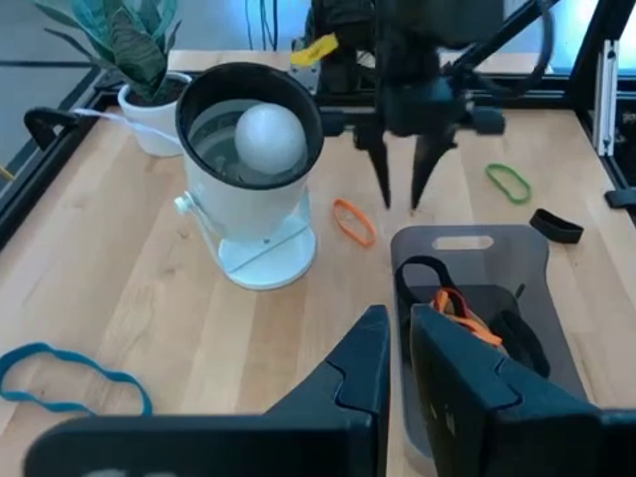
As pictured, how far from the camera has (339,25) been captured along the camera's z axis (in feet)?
1.859

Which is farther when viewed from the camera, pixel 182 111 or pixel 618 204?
pixel 618 204

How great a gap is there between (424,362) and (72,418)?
1.254 feet

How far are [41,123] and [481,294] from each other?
630 millimetres

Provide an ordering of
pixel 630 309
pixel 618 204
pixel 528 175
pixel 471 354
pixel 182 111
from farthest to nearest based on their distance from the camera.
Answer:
pixel 528 175
pixel 618 204
pixel 630 309
pixel 182 111
pixel 471 354

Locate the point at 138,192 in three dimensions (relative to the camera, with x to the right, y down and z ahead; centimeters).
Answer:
(-22.2, -5.7, 55.6)

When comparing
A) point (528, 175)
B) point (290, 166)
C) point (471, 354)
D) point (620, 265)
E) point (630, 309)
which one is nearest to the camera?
point (471, 354)

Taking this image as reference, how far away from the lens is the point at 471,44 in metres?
0.293

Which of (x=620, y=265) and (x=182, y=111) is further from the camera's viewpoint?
(x=620, y=265)

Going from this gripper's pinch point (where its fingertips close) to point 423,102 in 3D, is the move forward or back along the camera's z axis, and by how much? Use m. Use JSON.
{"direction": "forward", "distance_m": 0.223}

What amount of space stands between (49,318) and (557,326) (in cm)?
47.0

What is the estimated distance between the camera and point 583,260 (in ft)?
1.434

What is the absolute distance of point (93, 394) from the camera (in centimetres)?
38.4

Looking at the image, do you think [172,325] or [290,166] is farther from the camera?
[172,325]

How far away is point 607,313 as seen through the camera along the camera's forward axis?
0.393 meters

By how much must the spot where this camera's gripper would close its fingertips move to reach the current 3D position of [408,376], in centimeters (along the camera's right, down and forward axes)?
(5.9, 10.1, 25.9)

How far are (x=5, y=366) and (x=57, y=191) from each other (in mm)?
242

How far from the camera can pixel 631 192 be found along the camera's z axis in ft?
1.605

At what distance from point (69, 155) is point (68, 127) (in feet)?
0.152

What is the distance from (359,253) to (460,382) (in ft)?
1.313

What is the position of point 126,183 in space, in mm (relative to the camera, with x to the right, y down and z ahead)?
(-242, -70, 570)

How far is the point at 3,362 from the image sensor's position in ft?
1.329

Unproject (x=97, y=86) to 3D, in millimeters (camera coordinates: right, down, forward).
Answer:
(-342, -236, 700)

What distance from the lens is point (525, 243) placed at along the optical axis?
369 mm

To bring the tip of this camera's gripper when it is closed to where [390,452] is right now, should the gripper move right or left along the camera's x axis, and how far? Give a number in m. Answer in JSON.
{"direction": "right", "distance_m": 0.037}

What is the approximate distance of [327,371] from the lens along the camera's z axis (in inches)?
2.78

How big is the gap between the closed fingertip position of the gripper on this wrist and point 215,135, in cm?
28.4
